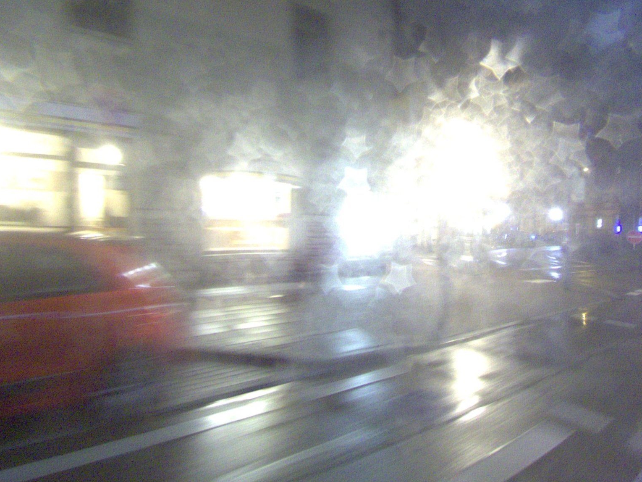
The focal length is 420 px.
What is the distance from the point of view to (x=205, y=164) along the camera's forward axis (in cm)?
1000

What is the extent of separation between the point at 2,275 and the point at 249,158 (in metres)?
6.64

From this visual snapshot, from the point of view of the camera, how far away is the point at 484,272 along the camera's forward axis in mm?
13567

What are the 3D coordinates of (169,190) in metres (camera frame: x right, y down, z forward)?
(-3.41, -1.09, 9.57)

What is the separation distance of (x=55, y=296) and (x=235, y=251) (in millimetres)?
7262

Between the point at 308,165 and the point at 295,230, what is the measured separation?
1.75 meters

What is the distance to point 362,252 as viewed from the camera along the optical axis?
41.7ft

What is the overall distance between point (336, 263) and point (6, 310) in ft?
30.0

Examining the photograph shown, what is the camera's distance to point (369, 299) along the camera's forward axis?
8139 mm

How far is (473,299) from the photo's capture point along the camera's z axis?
8.44 m

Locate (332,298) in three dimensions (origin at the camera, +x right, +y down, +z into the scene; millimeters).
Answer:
(236, 1087, 8234)

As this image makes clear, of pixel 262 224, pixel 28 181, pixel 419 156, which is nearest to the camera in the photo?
pixel 262 224

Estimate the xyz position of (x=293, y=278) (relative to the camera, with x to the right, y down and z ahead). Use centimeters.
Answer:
(-69, 90, 1050)

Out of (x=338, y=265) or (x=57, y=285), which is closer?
(x=57, y=285)

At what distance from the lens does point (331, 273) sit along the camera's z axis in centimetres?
1166

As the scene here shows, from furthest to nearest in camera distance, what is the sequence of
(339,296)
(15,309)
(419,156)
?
(419,156) → (339,296) → (15,309)

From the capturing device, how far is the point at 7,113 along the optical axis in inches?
318

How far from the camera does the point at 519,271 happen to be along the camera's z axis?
1384cm

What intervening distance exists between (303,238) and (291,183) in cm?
143

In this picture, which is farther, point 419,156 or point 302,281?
point 419,156

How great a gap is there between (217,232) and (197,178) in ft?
10.5

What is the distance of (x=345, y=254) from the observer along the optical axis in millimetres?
12010

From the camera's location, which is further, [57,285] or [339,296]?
[339,296]
